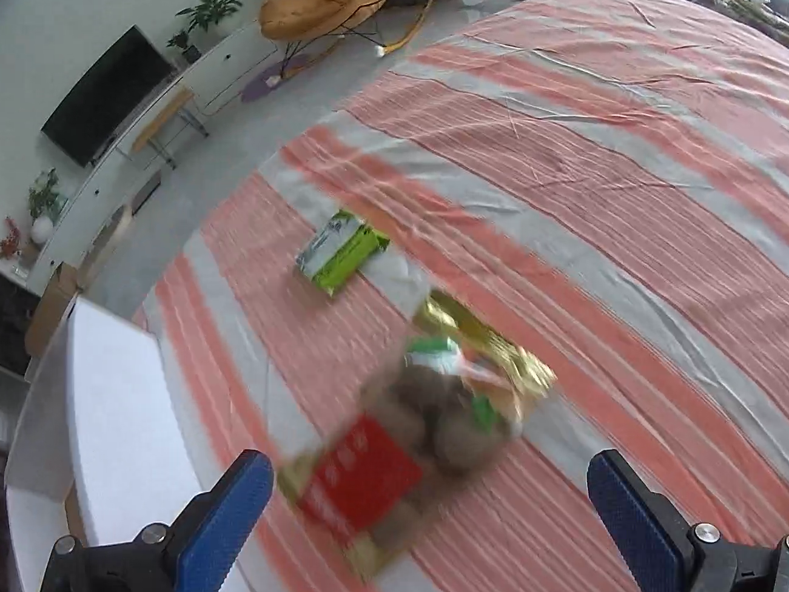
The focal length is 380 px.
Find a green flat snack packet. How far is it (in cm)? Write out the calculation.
Location: (342, 254)
Opposite edges: (311, 283), (367, 223)
Apparent span = sqrt((367 - 311)^2 + (283 - 223)^2) = 82 px
Physical span ≈ 5.5 cm
Distance = focal length * physical span / apparent span = 380 * 5.5 / 82 = 25.5 cm
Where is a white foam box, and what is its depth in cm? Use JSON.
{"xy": [114, 389], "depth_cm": 19.9}
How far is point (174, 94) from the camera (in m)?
1.437
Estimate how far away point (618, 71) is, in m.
0.249
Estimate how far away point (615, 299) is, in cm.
18.4
